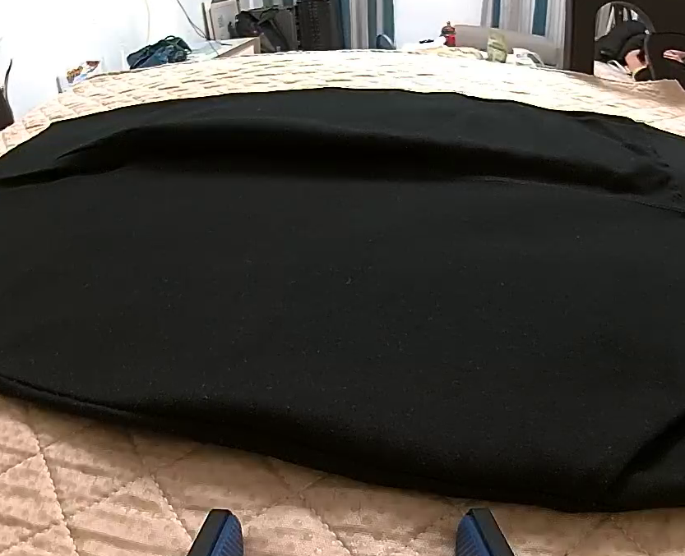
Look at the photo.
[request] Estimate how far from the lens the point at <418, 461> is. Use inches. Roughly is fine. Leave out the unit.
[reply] 4
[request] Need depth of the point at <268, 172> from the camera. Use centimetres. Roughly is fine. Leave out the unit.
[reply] 26
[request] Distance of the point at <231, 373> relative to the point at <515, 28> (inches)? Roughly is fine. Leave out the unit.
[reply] 168
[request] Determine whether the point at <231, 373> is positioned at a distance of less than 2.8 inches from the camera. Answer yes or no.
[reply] No.
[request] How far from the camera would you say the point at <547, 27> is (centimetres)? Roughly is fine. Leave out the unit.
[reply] 351
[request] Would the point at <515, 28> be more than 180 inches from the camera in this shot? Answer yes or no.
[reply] No.
